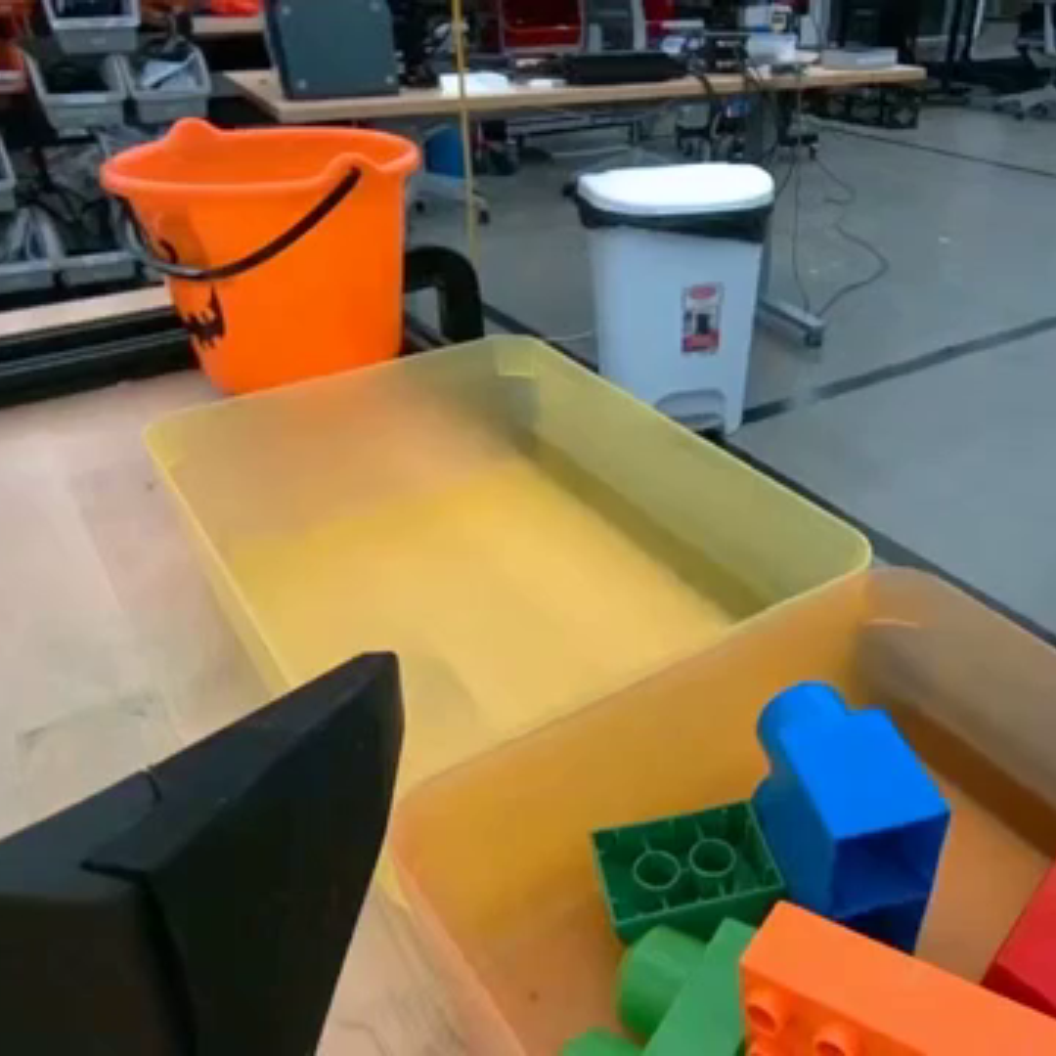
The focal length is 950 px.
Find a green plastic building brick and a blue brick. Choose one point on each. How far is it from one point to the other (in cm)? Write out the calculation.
Green plastic building brick: pixel (687, 866), depth ≈ 27.6 cm
Blue brick: pixel (849, 802), depth ≈ 23.1 cm
Difference across the image ≈ 5.0 cm
Depth difference = 27.6 - 23.1 = 4.5 cm
Straight-line distance = √(difference across the image² + depth difference²) = √(5.0² + 4.5²) = 6.7 cm
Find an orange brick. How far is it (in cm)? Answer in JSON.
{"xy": [843, 998], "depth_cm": 19.1}
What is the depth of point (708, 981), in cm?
22.4
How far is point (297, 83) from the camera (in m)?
2.019
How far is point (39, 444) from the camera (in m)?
0.517
